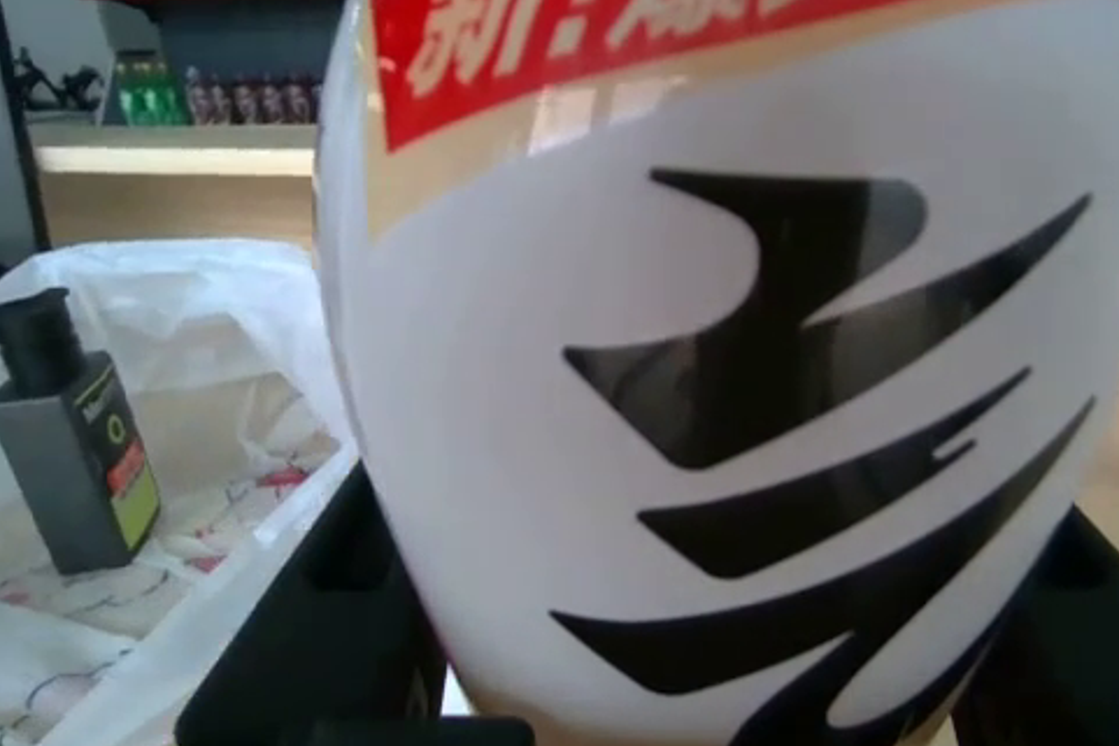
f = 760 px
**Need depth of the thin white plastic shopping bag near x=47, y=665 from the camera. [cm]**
Depth: 33.7cm.

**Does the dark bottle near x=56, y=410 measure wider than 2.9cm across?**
Yes.

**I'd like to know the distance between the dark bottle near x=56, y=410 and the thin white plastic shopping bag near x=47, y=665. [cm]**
11.8cm

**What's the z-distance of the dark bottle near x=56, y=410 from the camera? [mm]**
Around 362mm.

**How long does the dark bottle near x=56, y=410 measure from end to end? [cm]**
Roughly 14.3cm at its longest.

